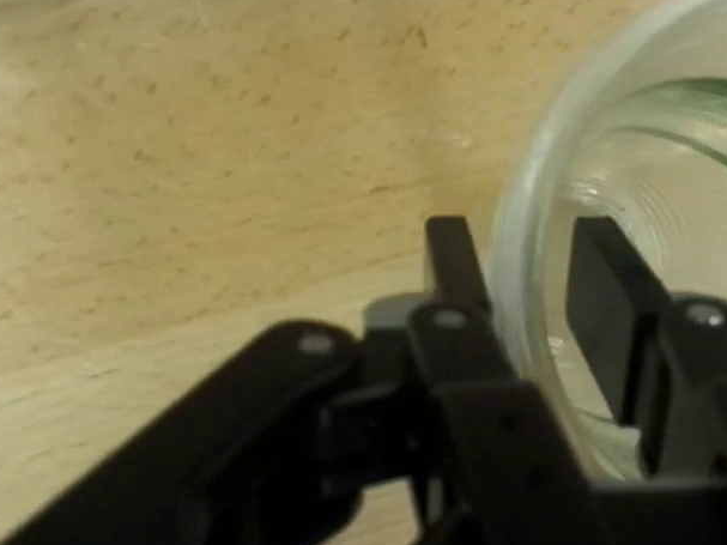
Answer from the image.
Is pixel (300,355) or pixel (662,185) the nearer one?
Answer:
pixel (300,355)
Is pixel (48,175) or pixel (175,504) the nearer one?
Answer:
pixel (175,504)
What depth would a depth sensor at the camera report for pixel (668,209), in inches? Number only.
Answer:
9.6
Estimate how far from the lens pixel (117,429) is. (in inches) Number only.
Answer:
9.2
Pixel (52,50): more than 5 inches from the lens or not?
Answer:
yes
